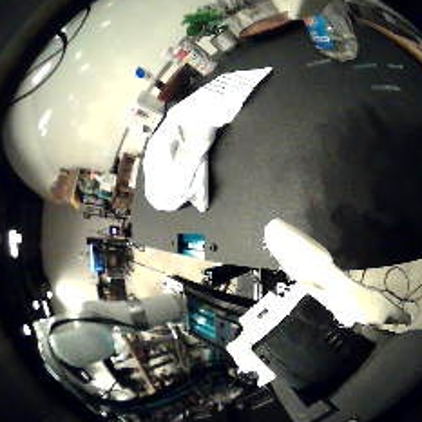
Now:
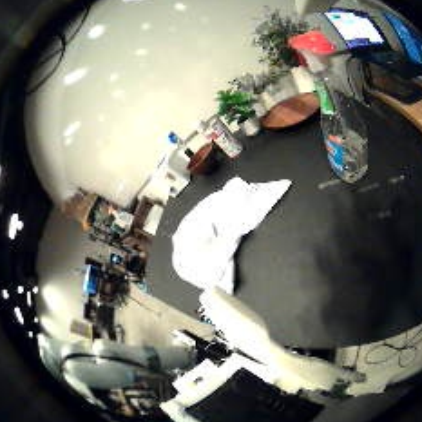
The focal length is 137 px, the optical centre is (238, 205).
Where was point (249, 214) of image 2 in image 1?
[222, 107]
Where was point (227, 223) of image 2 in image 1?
[196, 123]
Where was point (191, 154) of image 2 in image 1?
[162, 85]
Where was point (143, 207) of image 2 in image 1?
[125, 163]
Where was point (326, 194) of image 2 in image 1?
[317, 73]
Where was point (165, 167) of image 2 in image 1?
[135, 105]
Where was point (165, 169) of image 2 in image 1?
[135, 107]
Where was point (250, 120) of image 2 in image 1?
[224, 34]
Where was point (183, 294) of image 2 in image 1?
[161, 227]
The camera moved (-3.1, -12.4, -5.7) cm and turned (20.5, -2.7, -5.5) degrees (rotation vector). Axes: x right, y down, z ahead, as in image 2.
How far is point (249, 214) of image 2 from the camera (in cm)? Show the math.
In image 1: (222, 107)
Lens distortion: too large to triangulate
Depth by eye ≈ 34.5 cm
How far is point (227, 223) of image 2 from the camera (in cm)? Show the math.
In image 1: (196, 123)
Lens distortion: too large to triangulate
Depth by eye ≈ 33.9 cm
